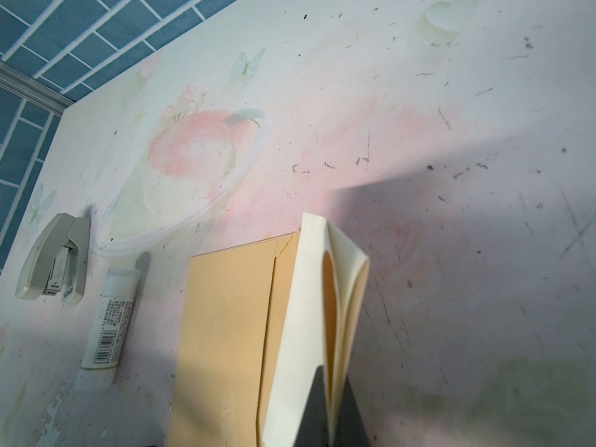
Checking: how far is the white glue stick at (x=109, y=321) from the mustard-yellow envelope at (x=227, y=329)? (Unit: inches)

They're about 4.9 in apart.

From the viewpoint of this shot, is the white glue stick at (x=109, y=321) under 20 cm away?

No

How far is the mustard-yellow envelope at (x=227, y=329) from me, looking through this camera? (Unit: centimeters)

Estimated at 19.1 cm.

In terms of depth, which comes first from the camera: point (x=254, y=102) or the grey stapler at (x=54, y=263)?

Point (x=254, y=102) is closer.

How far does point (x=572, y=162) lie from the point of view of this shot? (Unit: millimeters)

108 mm or so.

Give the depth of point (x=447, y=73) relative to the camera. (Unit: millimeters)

It's 156 mm away.

